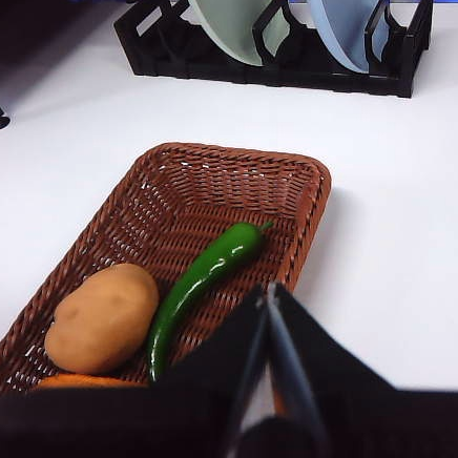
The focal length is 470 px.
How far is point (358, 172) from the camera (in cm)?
49.6
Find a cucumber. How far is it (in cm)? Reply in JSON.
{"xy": [200, 288], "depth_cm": 38.4}
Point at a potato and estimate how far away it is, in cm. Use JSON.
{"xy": [101, 317], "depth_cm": 34.0}
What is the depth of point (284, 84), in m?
0.625
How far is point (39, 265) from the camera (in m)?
0.479
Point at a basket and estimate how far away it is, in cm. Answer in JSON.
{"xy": [188, 190], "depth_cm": 48.2}
